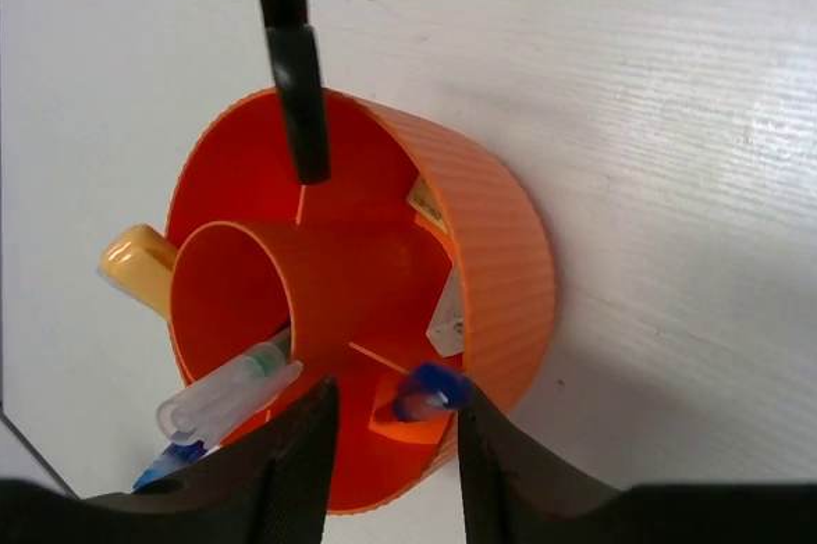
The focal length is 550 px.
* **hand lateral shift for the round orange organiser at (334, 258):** Left by 2.2 cm.
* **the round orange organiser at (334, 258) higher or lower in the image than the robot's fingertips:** Higher.
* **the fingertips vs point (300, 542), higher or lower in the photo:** Higher.
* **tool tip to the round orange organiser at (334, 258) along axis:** 4.8 cm.
